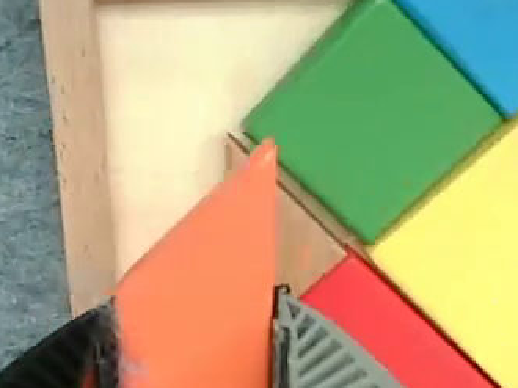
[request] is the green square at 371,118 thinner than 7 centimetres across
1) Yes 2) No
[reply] 1) Yes
